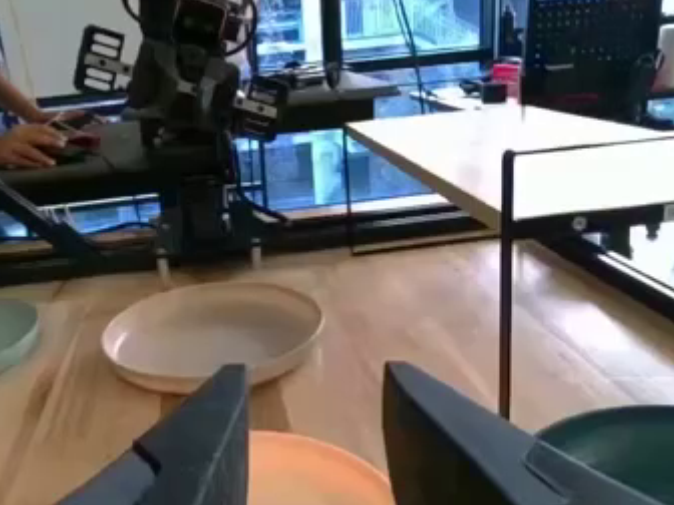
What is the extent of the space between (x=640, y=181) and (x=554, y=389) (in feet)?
0.502

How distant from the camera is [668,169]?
40.9 cm

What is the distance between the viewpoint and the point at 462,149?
52.6cm

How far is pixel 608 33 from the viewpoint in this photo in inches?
93.82

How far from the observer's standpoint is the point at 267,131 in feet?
1.951

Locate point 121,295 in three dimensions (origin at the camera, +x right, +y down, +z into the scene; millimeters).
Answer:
(-227, 45, 661)

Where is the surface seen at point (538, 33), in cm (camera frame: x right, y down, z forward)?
(67.6, -74.8, 234.5)

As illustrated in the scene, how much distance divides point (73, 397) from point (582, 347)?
0.389 m

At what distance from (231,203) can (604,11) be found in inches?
79.97

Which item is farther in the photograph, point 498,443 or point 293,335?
point 293,335

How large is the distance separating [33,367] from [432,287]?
1.229 feet

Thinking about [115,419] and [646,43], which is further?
[646,43]

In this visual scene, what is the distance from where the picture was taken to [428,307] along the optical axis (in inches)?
23.65

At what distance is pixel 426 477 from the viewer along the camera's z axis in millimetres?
85

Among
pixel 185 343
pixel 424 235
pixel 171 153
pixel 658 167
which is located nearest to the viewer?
pixel 658 167

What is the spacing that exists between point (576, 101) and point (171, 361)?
2240 millimetres

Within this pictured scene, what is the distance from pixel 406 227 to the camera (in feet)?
2.572

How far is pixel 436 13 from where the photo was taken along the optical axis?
308.5 centimetres

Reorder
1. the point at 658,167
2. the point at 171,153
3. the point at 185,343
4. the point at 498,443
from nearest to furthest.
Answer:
the point at 498,443 < the point at 658,167 < the point at 185,343 < the point at 171,153

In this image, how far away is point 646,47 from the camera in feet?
7.944

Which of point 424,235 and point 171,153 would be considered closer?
point 171,153

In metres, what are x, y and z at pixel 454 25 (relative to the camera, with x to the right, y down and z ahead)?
(0.523, -1.042, 3.110)

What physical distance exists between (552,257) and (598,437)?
368 millimetres
